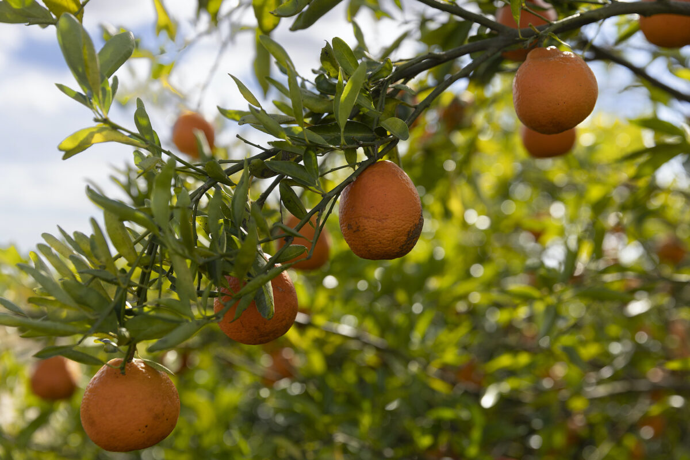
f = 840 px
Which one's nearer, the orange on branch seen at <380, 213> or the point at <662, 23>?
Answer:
The orange on branch seen at <380, 213>.
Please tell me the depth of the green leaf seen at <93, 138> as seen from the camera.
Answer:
Roughly 0.594 m.
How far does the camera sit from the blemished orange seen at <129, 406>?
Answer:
Roughly 0.605 m.
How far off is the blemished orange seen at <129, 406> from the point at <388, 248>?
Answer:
Roughly 0.223 m.
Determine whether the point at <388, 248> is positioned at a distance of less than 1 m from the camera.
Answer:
Yes.
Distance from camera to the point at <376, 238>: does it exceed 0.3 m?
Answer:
Yes.
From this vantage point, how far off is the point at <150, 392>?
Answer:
Roughly 0.616 m.
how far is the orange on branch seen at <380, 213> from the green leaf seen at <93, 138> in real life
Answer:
Roughly 0.215 m.
